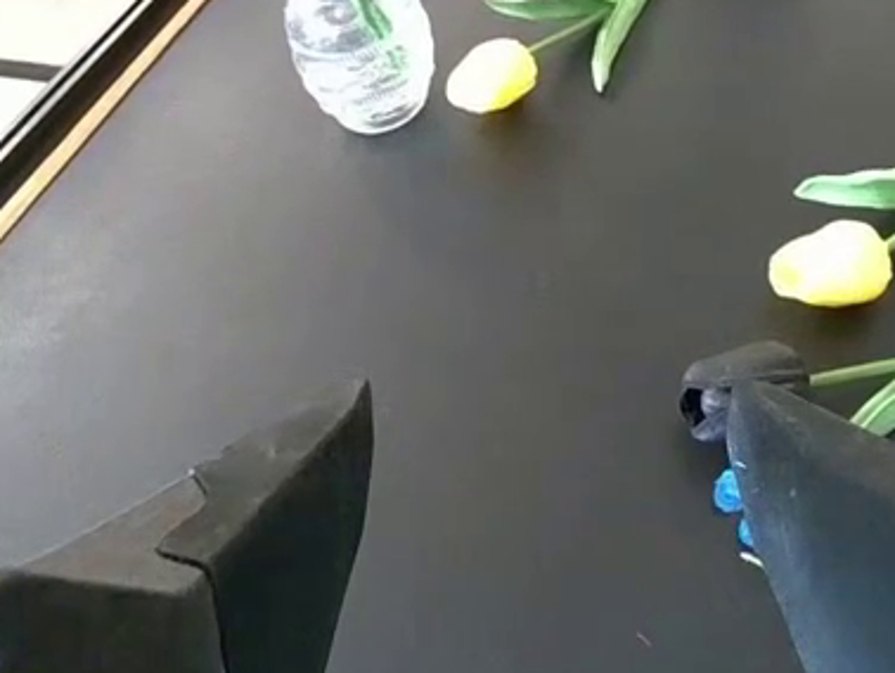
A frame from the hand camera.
Is the smooth yellow tulip at x=829, y=268 at a distance of less than 10 cm from the tips of the gripper fingers? Yes or no?
=> no
